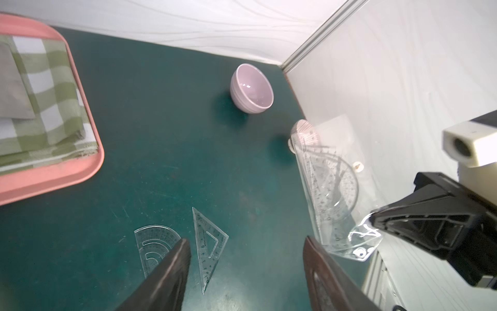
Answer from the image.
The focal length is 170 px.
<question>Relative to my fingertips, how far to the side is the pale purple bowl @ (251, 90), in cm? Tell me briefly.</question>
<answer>Maybe 1.7 centimeters right.</answer>
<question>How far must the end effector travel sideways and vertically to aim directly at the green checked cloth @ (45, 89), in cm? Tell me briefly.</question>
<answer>Slide 24.9 centimeters left and 5.4 centimeters up.</answer>
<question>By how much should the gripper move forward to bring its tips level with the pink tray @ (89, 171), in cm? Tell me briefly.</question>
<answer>About 12.3 centimeters, forward only.</answer>
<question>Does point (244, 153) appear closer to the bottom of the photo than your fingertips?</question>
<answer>No.</answer>
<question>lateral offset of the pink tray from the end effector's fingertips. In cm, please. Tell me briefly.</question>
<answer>Just about 19.8 centimeters left.</answer>
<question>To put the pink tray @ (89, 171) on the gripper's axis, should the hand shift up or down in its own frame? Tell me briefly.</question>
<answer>It's down.</answer>
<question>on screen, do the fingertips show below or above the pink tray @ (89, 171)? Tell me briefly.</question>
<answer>The fingertips appear below the pink tray @ (89, 171) in the picture.</answer>
